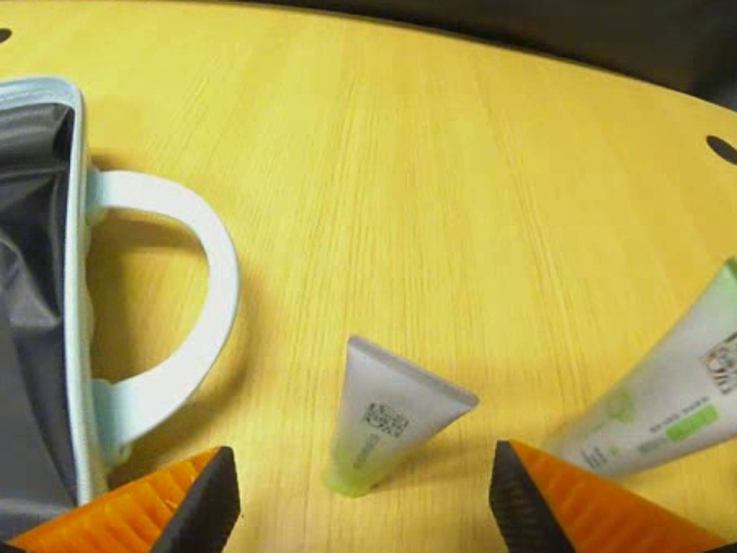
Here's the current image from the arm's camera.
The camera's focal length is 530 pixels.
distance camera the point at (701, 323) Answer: 142 millimeters
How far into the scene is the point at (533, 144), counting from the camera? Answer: 410 millimeters
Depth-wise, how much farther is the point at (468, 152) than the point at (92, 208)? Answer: 158 millimeters
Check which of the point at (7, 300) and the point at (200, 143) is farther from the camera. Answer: The point at (200, 143)
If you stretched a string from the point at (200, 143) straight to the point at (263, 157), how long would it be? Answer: 50 millimeters
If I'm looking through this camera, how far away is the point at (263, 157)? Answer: 345 millimeters
